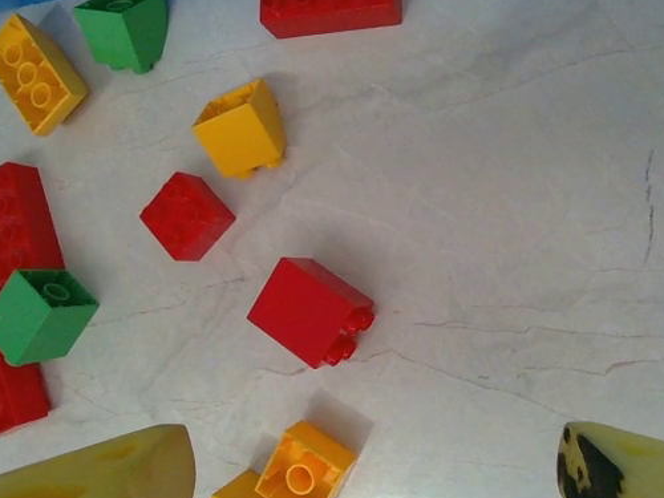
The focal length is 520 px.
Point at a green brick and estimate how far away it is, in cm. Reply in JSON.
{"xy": [43, 311], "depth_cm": 25.8}
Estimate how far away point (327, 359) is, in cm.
21.7
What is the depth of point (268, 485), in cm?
23.0
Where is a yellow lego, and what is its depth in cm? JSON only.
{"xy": [40, 80], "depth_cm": 27.6}
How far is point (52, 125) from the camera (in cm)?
27.8
